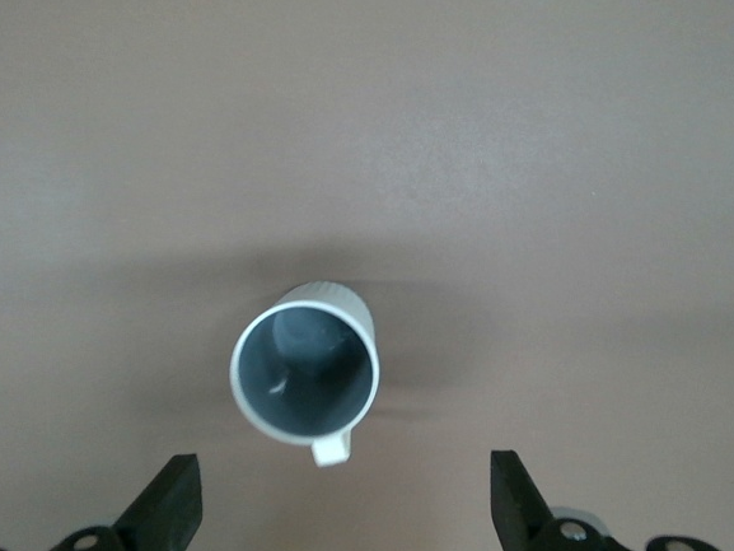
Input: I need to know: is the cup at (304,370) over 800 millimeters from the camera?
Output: No
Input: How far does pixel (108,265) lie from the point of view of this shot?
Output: 370 millimeters
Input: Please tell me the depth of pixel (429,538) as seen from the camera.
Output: 394 millimeters
